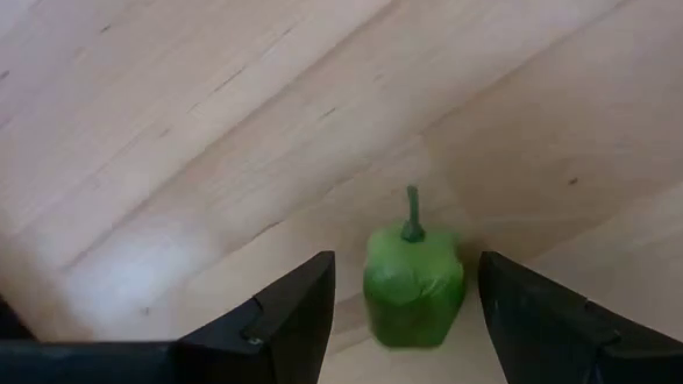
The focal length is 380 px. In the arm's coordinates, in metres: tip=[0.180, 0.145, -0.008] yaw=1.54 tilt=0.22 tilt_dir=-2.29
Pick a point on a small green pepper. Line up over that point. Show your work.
Small green pepper: at (413, 296)
Where the gripper would land: (410, 269)
Offset right in the picture ≈ 0.002 m
Offset up in the picture ≈ 0.001 m
Picture right, in the arm's axes = (cos(yaw), sin(yaw)) = (cos(1.54), sin(1.54)) = (0.031, 1.000)
Picture up, in the arm's axes = (-sin(yaw), cos(yaw)) = (-1.000, 0.031)
Move = offset right × picture right + offset up × picture up = 0.002 × (0.031, 1.000) + 0.001 × (-1.000, 0.031) = (-0.001, 0.002) m
Target = tip + move = (0.180, 0.145) + (-0.001, 0.002) = (0.179, 0.147) m
Distance to move = √((-0.001)² + 0.002²) = 0.002 m
Lined up before moving (within 0.02 m)? 0.002 < 0.02, so yes
